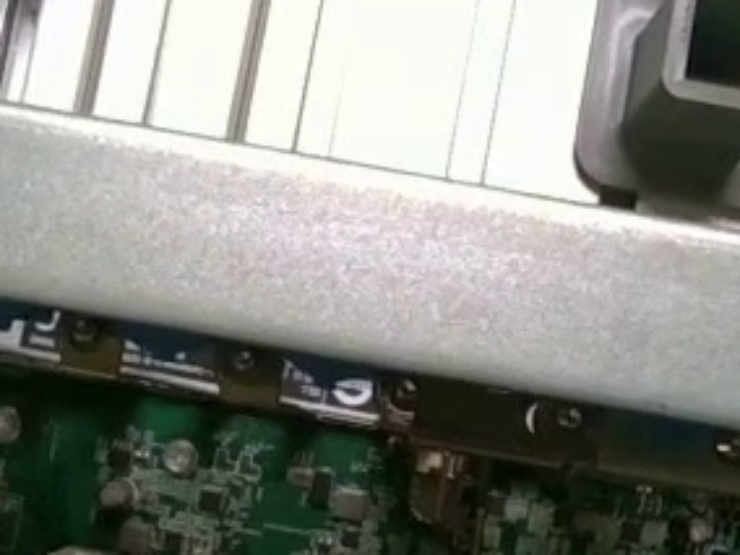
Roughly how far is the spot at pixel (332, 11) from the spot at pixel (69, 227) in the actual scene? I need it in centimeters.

19 cm

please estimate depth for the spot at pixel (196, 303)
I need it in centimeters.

9 cm

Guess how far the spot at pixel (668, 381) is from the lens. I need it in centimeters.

9 cm

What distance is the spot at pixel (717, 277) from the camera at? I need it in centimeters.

9 cm

